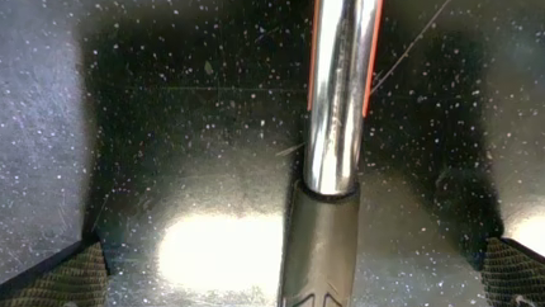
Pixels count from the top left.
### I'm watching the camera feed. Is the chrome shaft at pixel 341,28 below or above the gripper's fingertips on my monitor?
above

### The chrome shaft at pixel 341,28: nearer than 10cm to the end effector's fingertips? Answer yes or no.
yes

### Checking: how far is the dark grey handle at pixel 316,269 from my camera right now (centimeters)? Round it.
9

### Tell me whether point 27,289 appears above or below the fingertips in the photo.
below

